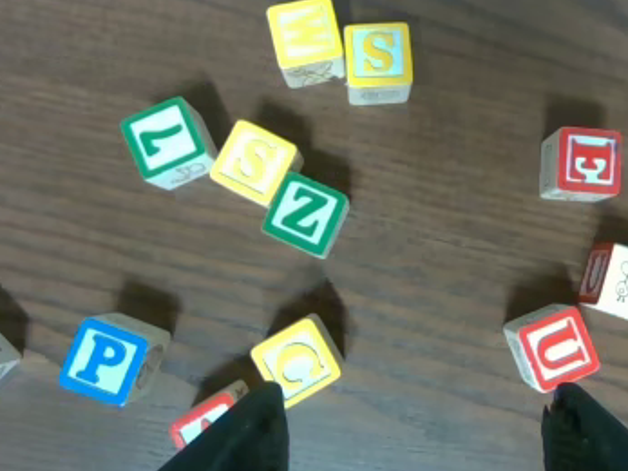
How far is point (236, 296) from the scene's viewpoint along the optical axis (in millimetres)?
295

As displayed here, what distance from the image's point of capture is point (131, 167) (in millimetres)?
305

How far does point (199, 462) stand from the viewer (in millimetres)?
71

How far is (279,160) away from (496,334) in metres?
0.134

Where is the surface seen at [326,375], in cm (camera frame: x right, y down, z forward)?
(0.7, 6.1, 26.1)

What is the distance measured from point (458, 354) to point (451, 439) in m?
0.041

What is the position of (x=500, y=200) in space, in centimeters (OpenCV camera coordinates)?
(9.4, -1.8, 28.5)

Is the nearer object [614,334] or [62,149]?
[614,334]

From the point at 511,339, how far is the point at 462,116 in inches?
4.45

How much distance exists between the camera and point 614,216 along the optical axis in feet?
0.915

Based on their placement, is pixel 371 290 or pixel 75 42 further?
pixel 75 42

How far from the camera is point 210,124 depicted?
0.991 feet

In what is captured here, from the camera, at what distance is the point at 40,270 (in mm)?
305

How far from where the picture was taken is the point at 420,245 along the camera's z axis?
0.288m

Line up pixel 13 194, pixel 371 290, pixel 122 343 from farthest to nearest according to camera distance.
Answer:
pixel 13 194, pixel 371 290, pixel 122 343

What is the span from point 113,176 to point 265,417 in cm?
24.3

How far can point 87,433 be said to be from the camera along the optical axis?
29.8cm

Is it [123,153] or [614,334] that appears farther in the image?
[123,153]

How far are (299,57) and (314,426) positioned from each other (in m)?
0.173

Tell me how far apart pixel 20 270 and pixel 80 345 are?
0.062m

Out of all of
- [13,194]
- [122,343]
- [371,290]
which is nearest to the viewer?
[122,343]

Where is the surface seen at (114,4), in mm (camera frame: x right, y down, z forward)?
(-99, -117, 311)

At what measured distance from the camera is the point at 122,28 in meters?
0.310
